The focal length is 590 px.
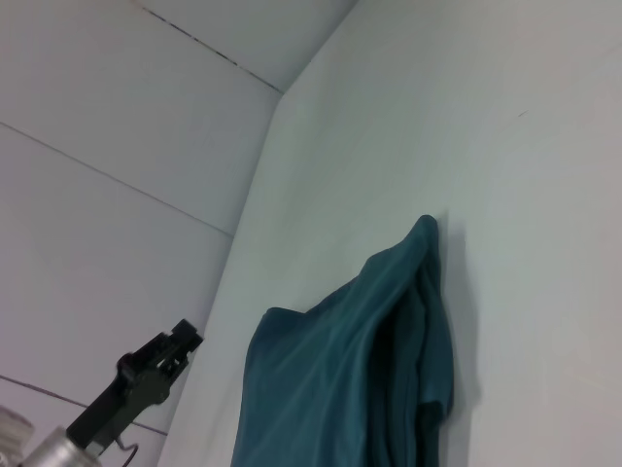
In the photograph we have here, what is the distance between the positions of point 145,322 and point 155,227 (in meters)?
0.173

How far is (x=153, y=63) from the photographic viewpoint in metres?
1.150

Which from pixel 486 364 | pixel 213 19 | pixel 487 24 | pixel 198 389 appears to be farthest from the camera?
pixel 213 19

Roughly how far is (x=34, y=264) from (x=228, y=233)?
344 millimetres

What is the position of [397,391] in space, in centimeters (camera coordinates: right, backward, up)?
(5.2, -37.8, -10.0)

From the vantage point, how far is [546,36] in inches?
18.75

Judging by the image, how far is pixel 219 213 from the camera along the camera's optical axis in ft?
3.728

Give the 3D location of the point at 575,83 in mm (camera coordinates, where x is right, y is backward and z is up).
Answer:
(181, -415, 107)

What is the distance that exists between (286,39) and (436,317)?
88.2 centimetres

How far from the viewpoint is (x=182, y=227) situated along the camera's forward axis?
108.3cm

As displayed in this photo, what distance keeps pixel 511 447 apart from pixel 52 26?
106.2 centimetres

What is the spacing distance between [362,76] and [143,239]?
1.558 ft

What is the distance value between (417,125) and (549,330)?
0.327 metres

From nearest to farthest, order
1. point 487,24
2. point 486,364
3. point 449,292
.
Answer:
point 486,364 < point 449,292 < point 487,24

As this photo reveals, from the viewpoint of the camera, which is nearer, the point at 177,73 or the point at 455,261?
the point at 455,261

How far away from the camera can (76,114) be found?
1.042 meters

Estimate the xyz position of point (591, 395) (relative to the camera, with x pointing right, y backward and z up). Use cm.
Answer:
(13.6, -29.4, -7.9)

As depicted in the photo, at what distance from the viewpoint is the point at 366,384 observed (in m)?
0.383

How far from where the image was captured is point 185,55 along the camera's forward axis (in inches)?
46.94

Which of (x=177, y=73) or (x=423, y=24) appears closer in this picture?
(x=423, y=24)

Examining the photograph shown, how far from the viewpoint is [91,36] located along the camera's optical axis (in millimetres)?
1101

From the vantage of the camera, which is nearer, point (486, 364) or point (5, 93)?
point (486, 364)

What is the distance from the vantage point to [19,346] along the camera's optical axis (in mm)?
881
